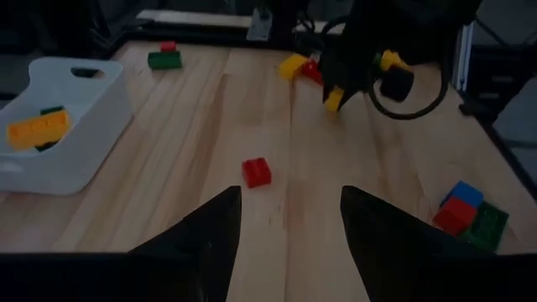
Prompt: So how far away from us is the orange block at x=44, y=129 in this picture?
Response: 0.338 m

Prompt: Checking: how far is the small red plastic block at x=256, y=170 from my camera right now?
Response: 0.356 m

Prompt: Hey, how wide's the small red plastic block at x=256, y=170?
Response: 0.034 m

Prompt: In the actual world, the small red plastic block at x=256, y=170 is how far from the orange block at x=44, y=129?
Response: 0.272 m

